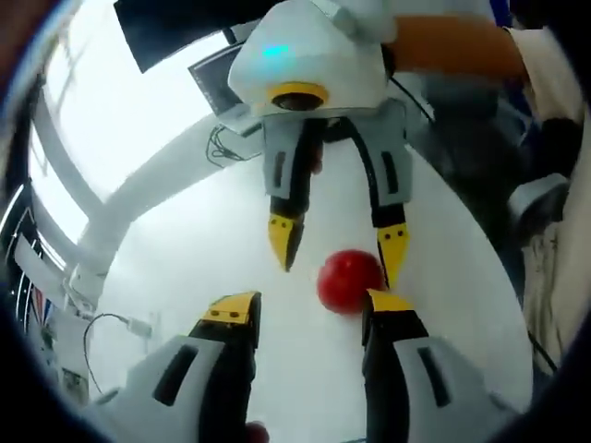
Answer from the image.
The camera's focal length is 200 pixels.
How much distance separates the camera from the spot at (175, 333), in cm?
23.1 cm.

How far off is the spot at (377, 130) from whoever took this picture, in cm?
10.9 cm.

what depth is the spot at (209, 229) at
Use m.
0.396 m.

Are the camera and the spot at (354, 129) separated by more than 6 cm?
Yes.

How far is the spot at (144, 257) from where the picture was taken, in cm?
44.1 cm.

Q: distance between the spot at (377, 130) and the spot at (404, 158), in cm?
2.5 cm.

